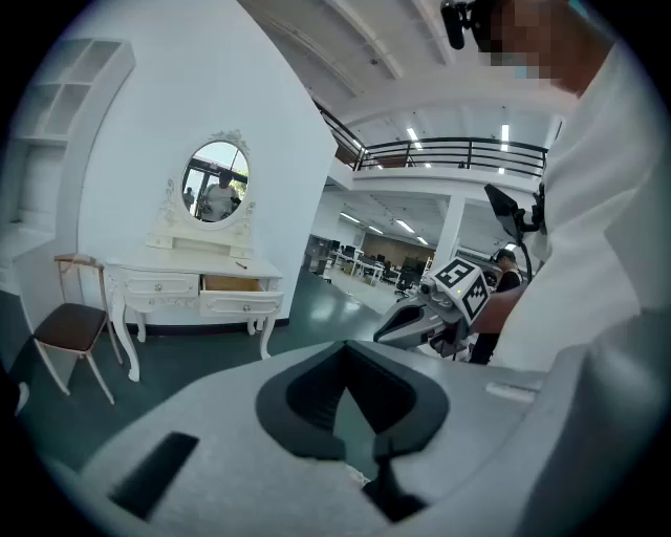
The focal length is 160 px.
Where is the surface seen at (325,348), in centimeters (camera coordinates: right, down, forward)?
(-1.0, 5.4, 9.7)

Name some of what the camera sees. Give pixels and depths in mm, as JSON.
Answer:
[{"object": "table", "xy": [195, 275], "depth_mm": 669}]

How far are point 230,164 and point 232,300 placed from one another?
3.440 feet

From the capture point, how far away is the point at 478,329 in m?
0.206

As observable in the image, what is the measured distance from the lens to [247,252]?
114.2 centimetres

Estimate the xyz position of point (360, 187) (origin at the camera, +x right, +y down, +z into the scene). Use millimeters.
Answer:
(555, -2230, 4063)

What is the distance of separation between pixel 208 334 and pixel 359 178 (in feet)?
15.223

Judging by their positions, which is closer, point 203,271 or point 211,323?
point 203,271

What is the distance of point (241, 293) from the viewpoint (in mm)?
695

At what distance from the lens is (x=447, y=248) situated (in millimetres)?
2624

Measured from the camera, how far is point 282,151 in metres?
1.165

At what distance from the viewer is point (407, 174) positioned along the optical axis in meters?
2.996

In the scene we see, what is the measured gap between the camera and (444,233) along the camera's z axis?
8.716ft

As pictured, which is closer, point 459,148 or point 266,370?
point 266,370

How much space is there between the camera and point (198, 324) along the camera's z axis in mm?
1097

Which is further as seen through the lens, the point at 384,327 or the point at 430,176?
the point at 430,176

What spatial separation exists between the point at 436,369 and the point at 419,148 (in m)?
4.539

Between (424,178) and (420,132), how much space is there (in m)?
1.643
